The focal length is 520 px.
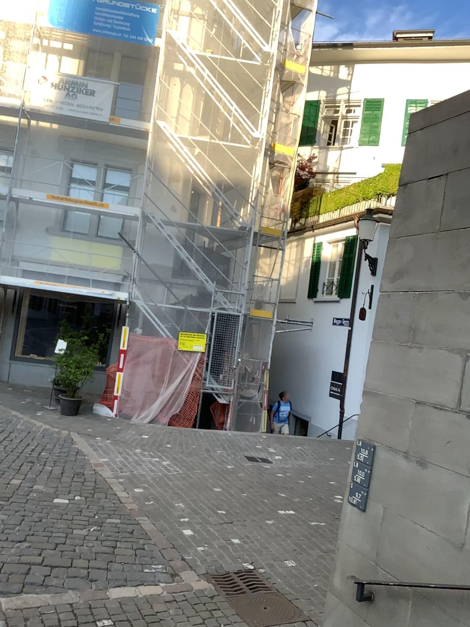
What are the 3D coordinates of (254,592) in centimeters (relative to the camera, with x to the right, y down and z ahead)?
(17, 243, 445)

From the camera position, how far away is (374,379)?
2893 millimetres

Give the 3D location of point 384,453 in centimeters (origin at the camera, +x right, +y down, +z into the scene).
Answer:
(78, 76, 272)

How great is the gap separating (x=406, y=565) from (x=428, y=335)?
1095mm

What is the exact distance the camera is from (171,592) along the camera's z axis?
425 cm

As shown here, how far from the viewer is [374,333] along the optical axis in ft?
9.67

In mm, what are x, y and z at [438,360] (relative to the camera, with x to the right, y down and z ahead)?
(982, 257, 2520)

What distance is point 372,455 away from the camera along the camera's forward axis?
2.81 metres

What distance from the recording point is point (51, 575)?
4230 mm

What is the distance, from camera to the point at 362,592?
2.71m

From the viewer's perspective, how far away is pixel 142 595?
4.14 metres

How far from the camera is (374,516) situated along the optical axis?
271cm

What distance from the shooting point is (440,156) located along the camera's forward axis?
274 centimetres

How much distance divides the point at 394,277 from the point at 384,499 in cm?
118
